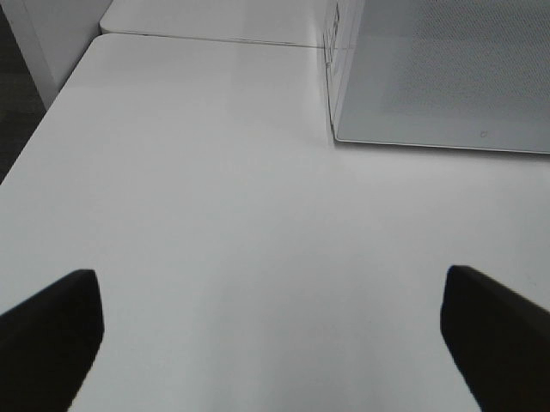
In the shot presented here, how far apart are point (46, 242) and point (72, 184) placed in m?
0.078

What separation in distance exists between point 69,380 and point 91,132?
18.88 inches

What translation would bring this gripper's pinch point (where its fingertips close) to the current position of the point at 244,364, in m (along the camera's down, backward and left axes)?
(0.114, -0.229, 0.023)

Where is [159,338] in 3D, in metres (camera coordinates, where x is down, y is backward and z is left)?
(0.128, -0.360, 0.096)

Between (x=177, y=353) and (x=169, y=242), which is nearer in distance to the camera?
(x=177, y=353)

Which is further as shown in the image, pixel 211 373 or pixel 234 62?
pixel 234 62

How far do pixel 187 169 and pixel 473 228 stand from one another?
32.7 cm

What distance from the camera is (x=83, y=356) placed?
0.109 m

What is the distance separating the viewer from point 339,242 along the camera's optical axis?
442 millimetres

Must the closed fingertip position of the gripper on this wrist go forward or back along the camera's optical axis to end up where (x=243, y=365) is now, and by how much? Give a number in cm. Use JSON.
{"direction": "forward", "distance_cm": 22.8}

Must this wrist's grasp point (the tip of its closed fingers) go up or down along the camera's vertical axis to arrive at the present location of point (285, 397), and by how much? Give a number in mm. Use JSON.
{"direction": "down", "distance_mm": 133}

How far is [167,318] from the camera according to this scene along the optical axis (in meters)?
0.373

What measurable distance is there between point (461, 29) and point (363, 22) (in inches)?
3.73

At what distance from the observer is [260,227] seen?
0.448m

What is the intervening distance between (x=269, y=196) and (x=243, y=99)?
7.23 inches

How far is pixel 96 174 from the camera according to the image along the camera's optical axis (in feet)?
1.591

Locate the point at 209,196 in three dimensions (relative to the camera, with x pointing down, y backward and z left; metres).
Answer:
(0.011, -0.474, 0.071)

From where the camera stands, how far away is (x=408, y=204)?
484mm

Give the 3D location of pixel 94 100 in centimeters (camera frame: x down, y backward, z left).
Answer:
(-11.7, -57.7, 24.2)

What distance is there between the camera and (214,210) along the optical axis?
0.461m

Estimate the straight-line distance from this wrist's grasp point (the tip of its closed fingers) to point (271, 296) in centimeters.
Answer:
28.2

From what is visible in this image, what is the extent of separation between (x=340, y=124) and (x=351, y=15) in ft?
0.411

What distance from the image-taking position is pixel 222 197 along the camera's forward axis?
18.66 inches

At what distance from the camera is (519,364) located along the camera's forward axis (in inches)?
3.51

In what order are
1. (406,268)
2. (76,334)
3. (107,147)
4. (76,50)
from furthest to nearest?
(76,50)
(107,147)
(406,268)
(76,334)

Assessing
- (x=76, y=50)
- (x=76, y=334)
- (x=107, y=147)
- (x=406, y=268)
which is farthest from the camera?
(x=76, y=50)

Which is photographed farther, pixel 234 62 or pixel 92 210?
pixel 234 62
